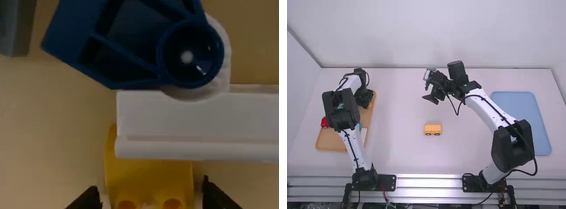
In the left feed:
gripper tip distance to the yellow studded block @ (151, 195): 0.7 in
